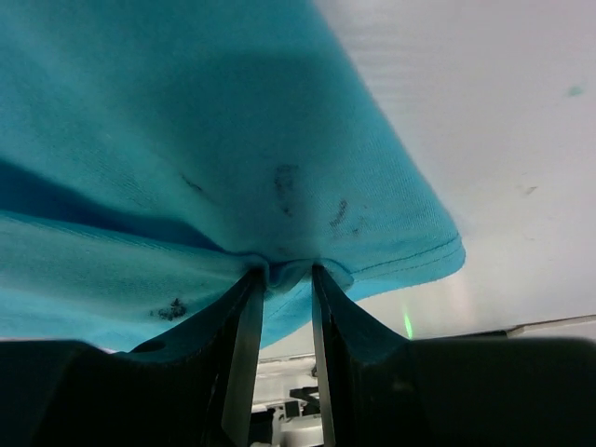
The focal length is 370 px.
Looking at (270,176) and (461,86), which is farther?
(270,176)

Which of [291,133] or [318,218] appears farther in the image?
[318,218]

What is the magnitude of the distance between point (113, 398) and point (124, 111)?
6.6cm

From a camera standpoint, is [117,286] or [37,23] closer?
[37,23]

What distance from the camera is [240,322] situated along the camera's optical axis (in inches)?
3.74

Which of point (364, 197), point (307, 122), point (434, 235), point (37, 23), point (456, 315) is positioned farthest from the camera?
point (456, 315)

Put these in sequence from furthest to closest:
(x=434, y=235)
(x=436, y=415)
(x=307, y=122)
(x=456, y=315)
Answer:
(x=456, y=315) > (x=434, y=235) > (x=307, y=122) > (x=436, y=415)

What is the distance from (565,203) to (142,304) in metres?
0.184

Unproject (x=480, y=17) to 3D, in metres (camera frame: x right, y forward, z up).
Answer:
(0.034, 0.069, 0.040)

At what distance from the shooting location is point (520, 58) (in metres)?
0.078

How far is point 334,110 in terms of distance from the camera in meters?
0.088

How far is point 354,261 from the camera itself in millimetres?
154

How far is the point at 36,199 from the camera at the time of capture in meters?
0.107

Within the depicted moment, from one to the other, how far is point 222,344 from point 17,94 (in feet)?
0.224

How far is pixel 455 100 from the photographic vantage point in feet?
0.284

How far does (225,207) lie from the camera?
11.7cm

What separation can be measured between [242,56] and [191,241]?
7.6 cm

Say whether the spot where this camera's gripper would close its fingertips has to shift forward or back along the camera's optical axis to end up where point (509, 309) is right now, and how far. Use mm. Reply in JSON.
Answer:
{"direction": "forward", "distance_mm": 135}

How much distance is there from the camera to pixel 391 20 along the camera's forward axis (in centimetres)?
6.8

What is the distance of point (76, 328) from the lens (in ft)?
0.607

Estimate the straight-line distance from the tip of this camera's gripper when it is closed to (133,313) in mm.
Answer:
81

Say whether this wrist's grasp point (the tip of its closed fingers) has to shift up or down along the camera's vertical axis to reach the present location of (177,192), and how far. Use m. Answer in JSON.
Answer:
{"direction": "up", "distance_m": 0.029}

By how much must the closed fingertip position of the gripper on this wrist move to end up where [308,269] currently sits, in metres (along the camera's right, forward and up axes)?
(0.009, 0.000, 0.002)

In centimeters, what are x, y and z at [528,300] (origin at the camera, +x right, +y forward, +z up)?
(16.8, 26.7, -5.4)

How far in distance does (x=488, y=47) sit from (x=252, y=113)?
0.052 metres

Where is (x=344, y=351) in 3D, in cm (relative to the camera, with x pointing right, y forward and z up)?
(0.8, 6.5, -2.2)

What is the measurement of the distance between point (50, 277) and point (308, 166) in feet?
0.356
